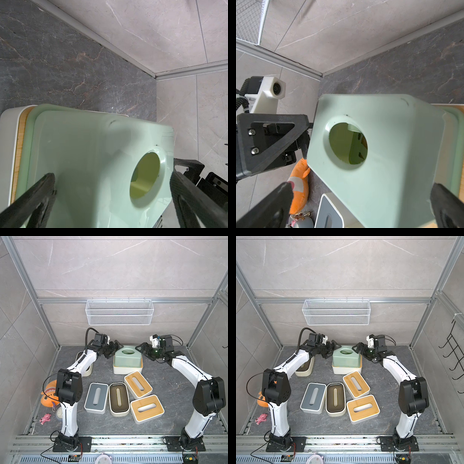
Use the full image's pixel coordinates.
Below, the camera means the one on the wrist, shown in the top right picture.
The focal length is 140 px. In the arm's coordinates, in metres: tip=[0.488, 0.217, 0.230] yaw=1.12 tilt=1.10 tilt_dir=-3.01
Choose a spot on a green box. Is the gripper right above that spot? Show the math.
Green box: pixel (387, 156)
Where the gripper would land: (385, 187)
Offset right in the image ≈ 0.003 m
Offset up in the image ≈ 0.021 m
Image right, in the arm's axes = (cos(yaw), sin(yaw)) = (cos(1.12), sin(1.12)) = (0.436, 0.900)
Image up, in the arm's axes = (-sin(yaw), cos(yaw)) = (-0.900, 0.436)
Move = offset right * image right + offset up * image up = 0.003 * (0.436, 0.900) + 0.021 * (-0.900, 0.436) = (-0.018, 0.012) m
Target = tip + move = (0.488, 0.217) + (-0.018, 0.012) = (0.470, 0.229) m
Length of the move = sqrt((-0.018)^2 + 0.012^2) = 0.022 m
Lined up (within 0.02 m)? 0.022 >= 0.02, so no
